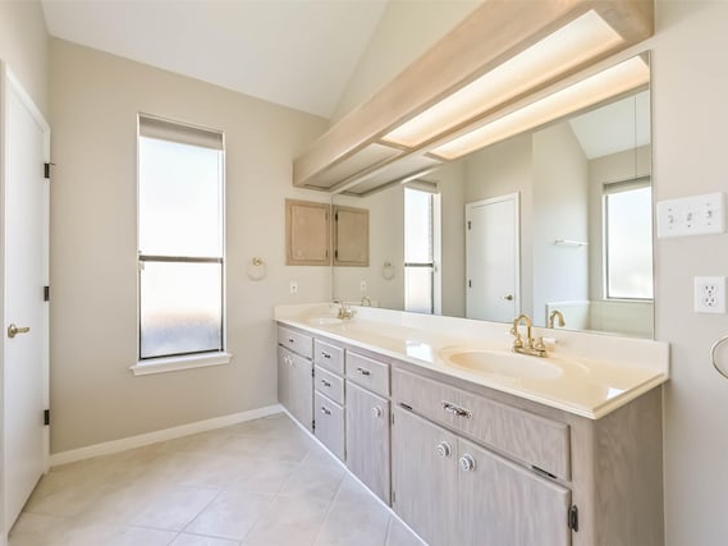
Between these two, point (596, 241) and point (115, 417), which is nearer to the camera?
point (596, 241)

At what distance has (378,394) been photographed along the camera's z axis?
1731 millimetres

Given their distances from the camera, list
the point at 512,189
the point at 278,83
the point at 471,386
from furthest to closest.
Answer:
the point at 278,83 > the point at 512,189 > the point at 471,386

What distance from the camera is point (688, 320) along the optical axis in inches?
44.8

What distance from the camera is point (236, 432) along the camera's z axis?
2674mm

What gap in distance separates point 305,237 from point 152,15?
1.83m

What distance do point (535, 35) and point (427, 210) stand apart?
1.17m

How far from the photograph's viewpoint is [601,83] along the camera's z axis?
1375 mm

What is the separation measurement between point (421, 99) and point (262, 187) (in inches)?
68.4

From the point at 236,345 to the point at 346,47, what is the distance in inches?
104

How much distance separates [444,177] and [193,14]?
2.04 m

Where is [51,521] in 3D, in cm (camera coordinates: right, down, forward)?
(-153, 122, 173)

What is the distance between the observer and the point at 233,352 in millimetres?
2857

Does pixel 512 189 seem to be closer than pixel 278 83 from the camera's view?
Yes

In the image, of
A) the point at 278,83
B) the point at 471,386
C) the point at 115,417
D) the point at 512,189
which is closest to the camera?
the point at 471,386

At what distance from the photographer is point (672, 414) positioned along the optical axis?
116cm

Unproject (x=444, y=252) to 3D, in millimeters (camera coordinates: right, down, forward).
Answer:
(509, -129, 2165)

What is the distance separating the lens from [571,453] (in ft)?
3.11

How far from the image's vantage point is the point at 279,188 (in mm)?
3079

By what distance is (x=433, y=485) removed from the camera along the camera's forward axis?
139 centimetres

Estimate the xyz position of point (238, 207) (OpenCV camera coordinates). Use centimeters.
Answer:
(-103, -54, 288)

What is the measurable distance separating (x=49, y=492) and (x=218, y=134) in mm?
2554

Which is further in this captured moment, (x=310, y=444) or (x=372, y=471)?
(x=310, y=444)
